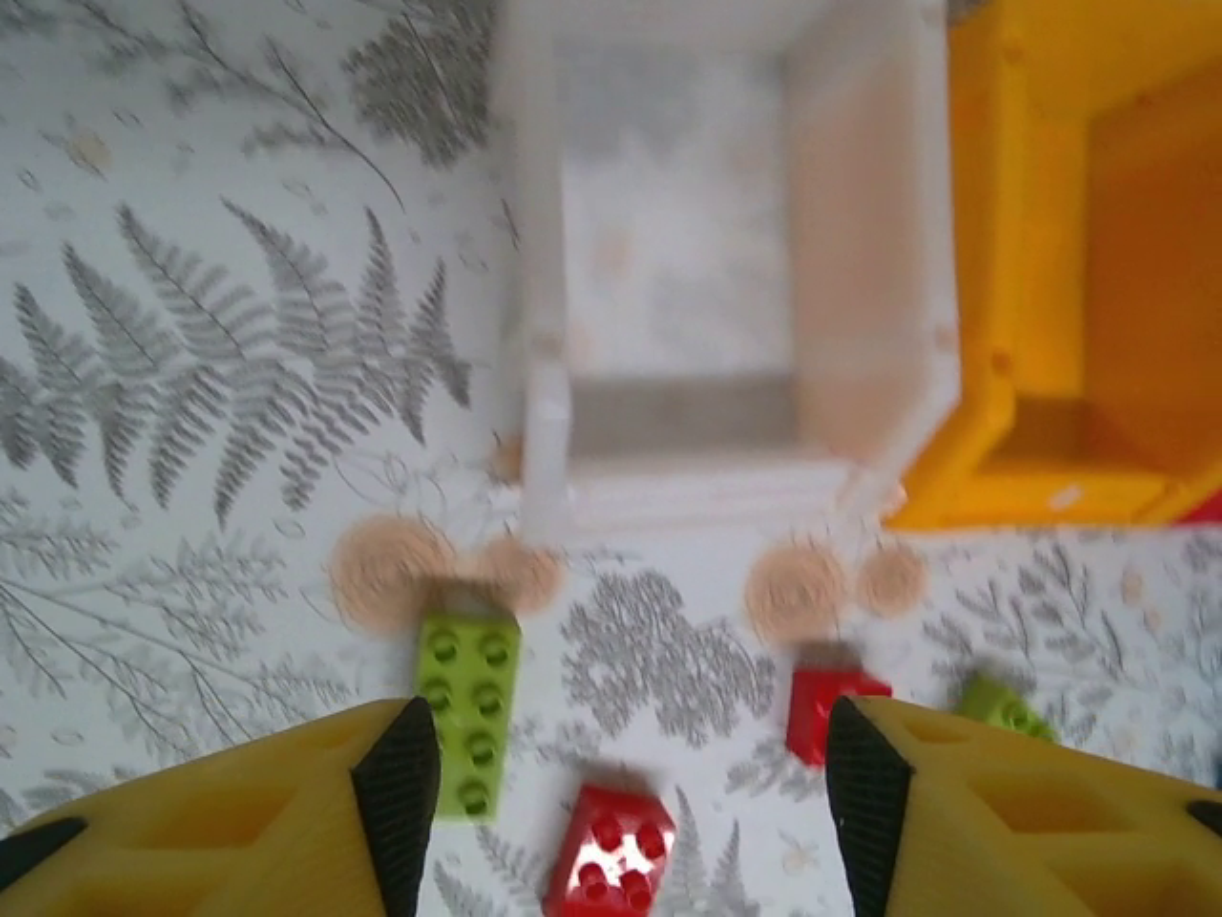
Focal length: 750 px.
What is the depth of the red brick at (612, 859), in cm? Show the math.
Physical span ≈ 3.7 cm
Edges: (561, 842), (663, 876)
Span in pixels = sqrt((663 - 561)^2 + (876 - 842)^2) = 108 px
Distance from the camera = focal length * physical span / span in pixels = 750 * 3.7 / 108 = 25.7 cm
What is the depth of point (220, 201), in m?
0.233
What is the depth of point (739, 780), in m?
0.280
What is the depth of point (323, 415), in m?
0.242
